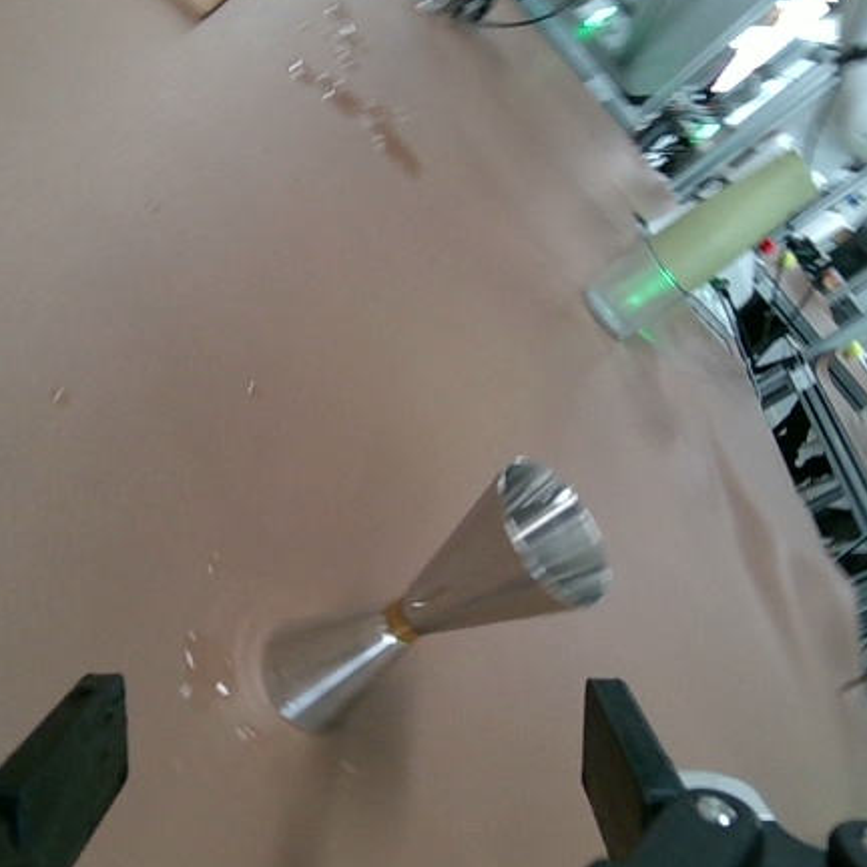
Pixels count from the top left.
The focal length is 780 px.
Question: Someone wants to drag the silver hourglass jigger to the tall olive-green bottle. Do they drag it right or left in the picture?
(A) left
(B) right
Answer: B

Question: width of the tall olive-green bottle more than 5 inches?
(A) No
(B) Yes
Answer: A

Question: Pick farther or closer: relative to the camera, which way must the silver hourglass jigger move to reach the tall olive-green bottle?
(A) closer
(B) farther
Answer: B

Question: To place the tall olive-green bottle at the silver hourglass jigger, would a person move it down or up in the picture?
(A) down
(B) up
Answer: A

